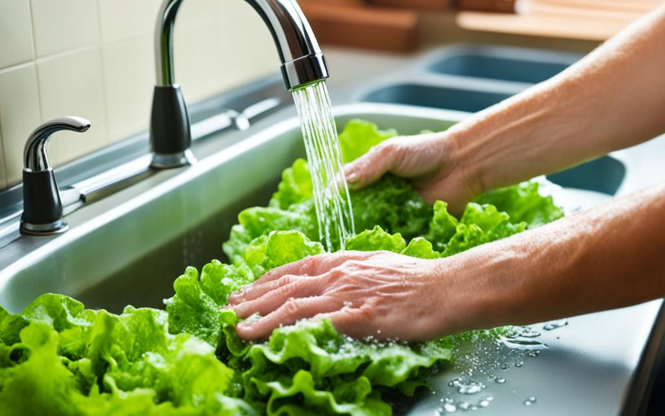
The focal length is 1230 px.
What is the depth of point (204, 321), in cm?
101.9
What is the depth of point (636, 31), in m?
1.229
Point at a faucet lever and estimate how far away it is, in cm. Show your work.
Location: (45, 181)
Endpoints: (35, 233), (54, 119)
Apparent size = √((54 − 35)² + (233 − 119)²) = 116 px
Actual size ≈ 10.5 cm
Depth = focal length × actual size ÷ apparent size = 1230 × 10.5 ÷ 116 = 111.3 cm
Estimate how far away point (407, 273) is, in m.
0.999
